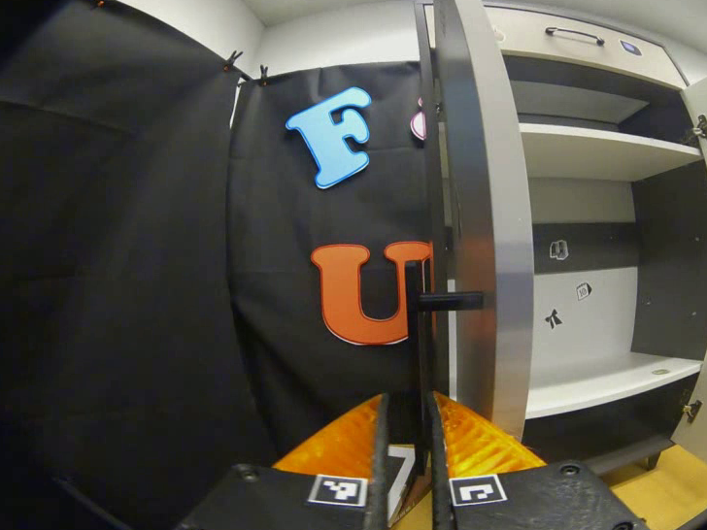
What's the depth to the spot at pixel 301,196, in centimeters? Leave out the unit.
77.8
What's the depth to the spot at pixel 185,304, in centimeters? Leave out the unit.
65.6
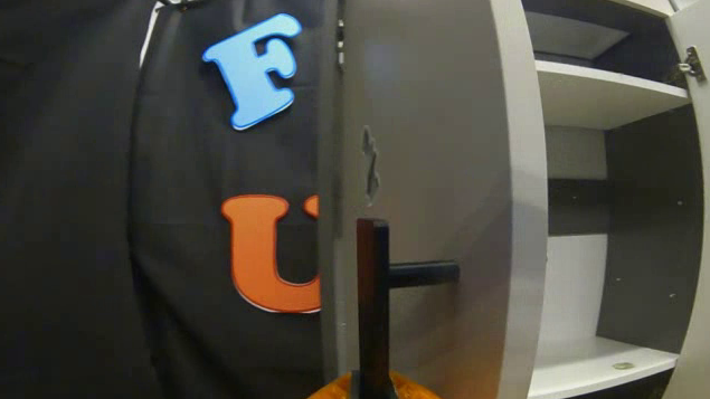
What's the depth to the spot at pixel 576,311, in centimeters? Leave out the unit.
50.8
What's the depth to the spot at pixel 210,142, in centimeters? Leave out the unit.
74.4
